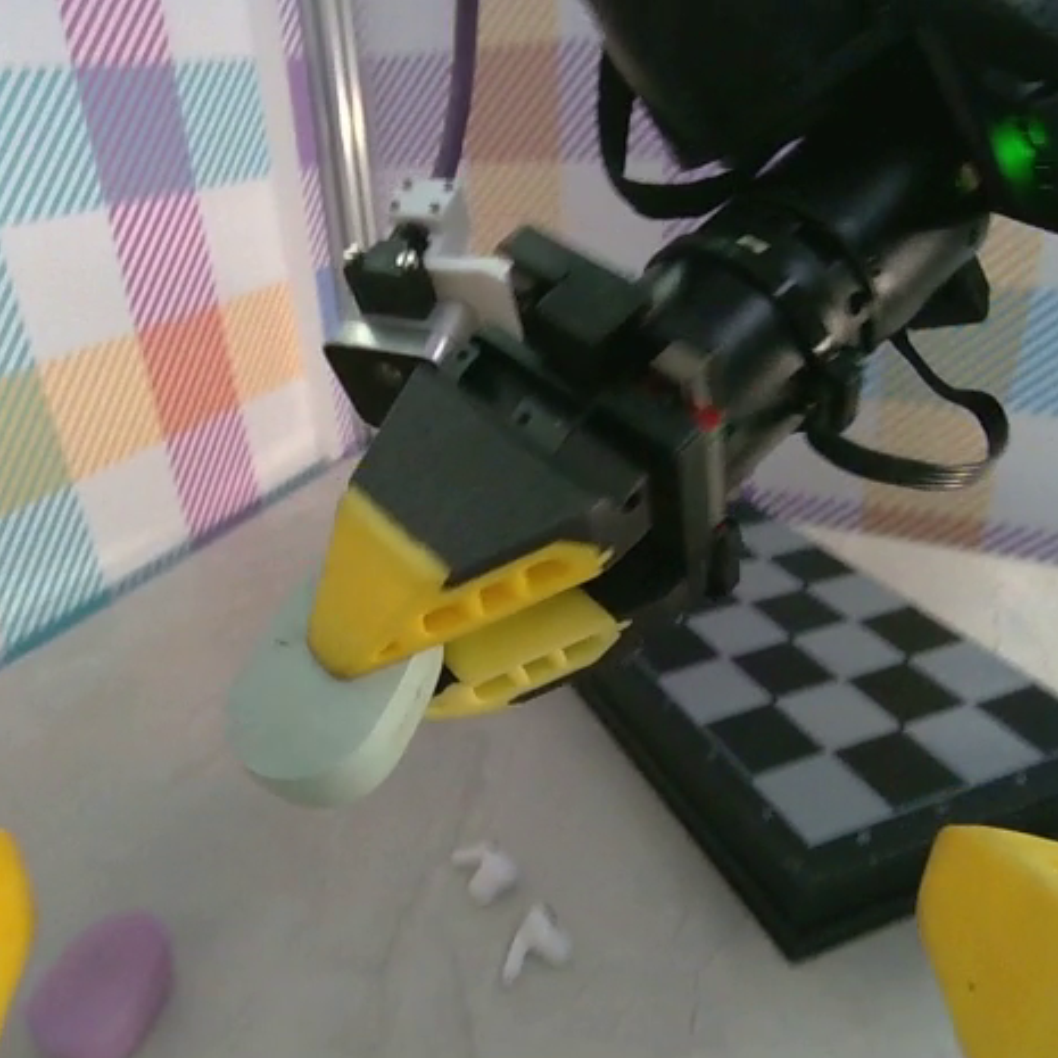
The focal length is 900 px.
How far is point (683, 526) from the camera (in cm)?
19.9
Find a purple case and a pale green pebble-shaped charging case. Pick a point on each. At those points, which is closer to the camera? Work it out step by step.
Purple case: at (101, 993), depth ≈ 32.6 cm
Pale green pebble-shaped charging case: at (333, 720), depth ≈ 19.4 cm
Compare the depths: 19.4 < 32.6
Closer to the camera: pale green pebble-shaped charging case
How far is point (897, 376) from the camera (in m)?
0.668
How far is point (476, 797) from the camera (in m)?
0.439
